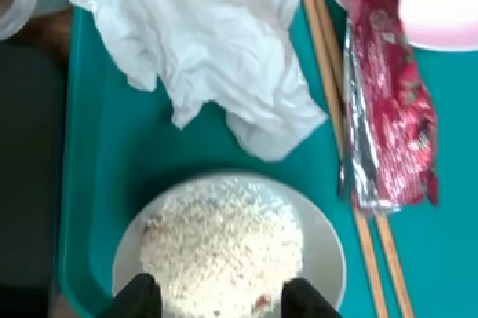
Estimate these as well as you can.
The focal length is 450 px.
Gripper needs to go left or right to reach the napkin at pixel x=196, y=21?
left
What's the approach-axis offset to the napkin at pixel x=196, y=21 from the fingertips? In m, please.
0.113
